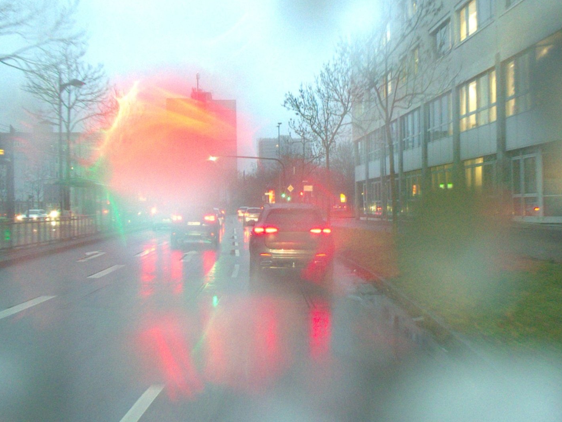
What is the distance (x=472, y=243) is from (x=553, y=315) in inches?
361

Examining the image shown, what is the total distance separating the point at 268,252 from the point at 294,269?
2.06 ft

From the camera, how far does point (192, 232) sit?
25.2m

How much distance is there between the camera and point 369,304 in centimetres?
1312

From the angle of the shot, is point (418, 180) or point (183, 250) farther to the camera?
point (418, 180)

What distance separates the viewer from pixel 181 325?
8.68m

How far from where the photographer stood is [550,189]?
2327 centimetres

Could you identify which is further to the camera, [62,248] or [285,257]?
[62,248]

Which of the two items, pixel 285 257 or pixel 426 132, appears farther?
pixel 426 132

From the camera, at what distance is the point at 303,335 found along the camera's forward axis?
1309cm

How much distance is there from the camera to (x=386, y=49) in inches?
702

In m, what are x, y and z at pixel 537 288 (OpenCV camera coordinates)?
(3.71, 1.07, 9.13)

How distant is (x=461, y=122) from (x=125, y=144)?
74.2 feet

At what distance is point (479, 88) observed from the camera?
28.8 m

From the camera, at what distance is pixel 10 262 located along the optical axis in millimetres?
17587

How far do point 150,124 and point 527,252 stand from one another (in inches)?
1336

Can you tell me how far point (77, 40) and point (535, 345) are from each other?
1583 centimetres

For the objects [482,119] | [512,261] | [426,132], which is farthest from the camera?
[426,132]

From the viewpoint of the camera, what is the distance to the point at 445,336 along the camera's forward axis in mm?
7437

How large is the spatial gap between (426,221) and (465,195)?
558 cm

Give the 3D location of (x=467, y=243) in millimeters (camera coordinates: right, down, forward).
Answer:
(4799, 789, 16329)

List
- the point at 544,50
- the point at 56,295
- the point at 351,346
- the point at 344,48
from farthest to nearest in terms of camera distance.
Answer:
1. the point at 544,50
2. the point at 344,48
3. the point at 351,346
4. the point at 56,295

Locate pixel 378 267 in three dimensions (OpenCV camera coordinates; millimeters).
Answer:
(2031, 1129, 13317)
